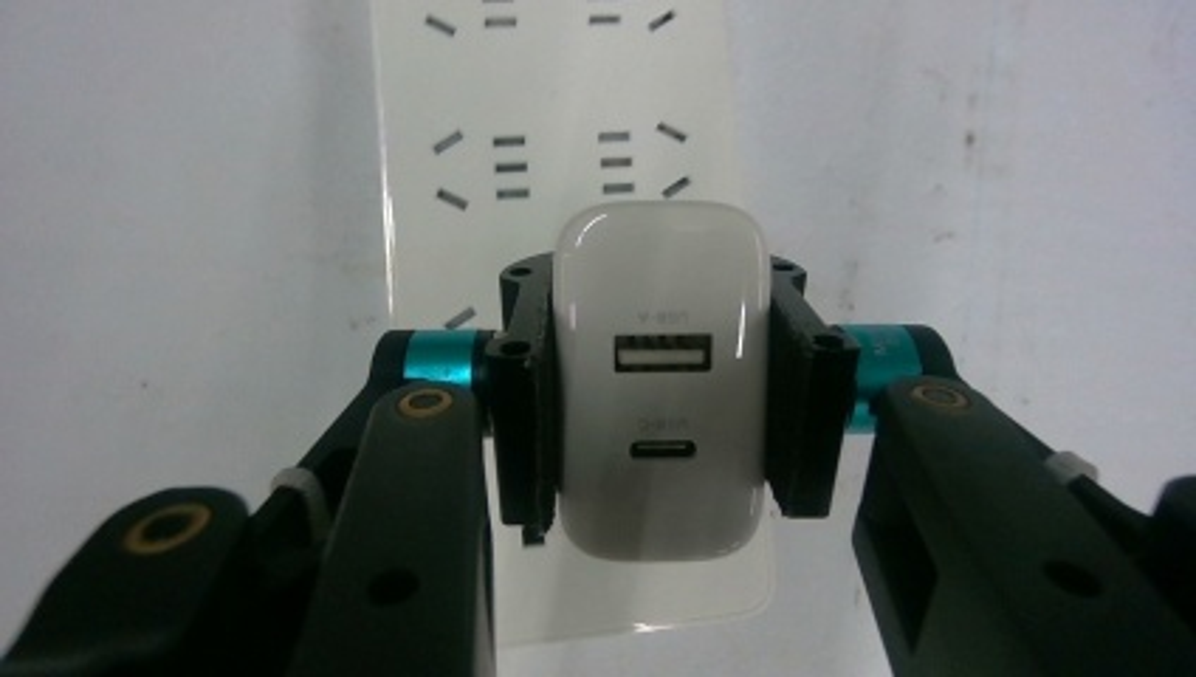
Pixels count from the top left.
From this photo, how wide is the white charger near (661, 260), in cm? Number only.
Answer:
3.1
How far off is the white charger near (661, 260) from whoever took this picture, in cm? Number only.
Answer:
9.4
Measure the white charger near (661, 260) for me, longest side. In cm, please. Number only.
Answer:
5.7
